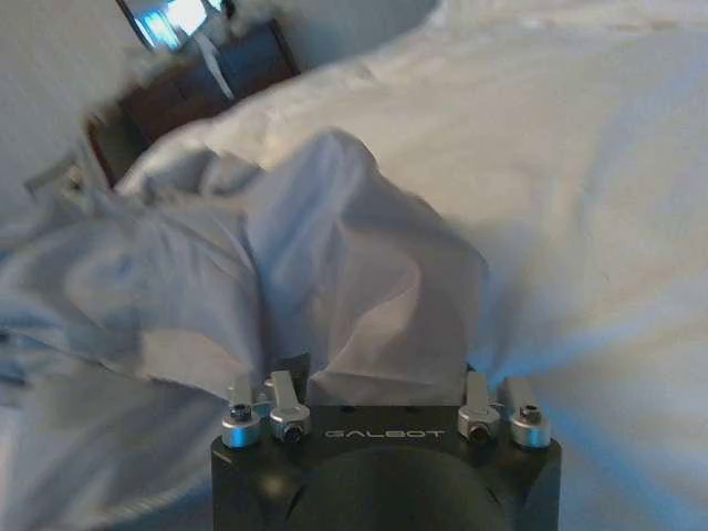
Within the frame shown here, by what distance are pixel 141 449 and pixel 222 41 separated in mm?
3041

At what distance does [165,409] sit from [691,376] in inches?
10.88

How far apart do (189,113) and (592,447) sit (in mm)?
3178

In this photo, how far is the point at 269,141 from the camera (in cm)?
85.4

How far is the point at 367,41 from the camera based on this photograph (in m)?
3.26

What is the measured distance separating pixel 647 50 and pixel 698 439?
40.9 cm

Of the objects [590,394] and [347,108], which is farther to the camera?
[347,108]

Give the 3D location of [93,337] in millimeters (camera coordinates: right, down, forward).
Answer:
(-178, 48, 300)

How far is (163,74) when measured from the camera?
9.138 feet

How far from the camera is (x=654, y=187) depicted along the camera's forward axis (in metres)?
0.27

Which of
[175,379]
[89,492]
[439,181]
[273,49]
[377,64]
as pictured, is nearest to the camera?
[89,492]

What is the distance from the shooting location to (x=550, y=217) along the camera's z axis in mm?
295

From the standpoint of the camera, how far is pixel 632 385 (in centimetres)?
19.4

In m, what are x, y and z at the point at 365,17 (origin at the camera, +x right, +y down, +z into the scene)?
(0.126, -1.868, 3.179)

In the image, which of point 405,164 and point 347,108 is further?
point 347,108

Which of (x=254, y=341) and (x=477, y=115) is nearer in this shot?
(x=254, y=341)

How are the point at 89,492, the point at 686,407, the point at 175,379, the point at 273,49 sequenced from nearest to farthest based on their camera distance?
the point at 686,407
the point at 89,492
the point at 175,379
the point at 273,49

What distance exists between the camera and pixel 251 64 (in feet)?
9.21

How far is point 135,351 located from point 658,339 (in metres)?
0.31

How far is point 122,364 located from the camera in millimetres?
296

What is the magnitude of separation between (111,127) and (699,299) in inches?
128.31

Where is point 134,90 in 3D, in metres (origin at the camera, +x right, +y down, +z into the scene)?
(-1.402, -1.172, 2.806)

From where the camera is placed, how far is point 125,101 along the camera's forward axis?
2829mm
